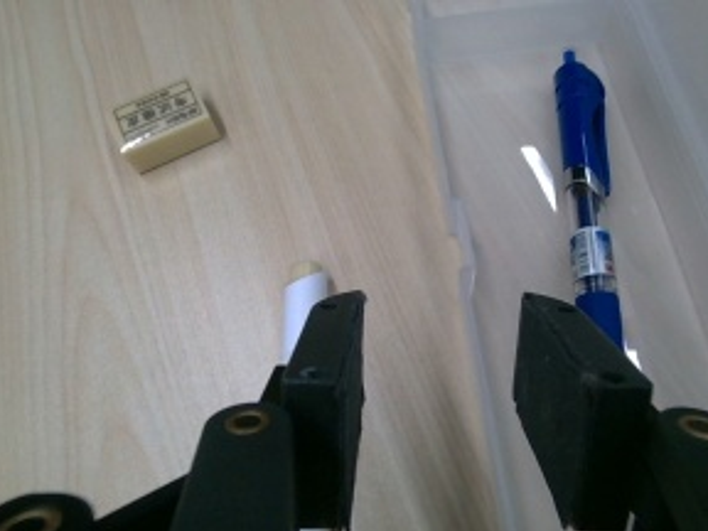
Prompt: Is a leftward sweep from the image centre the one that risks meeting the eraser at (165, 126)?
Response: yes

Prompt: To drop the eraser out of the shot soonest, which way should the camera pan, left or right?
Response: right

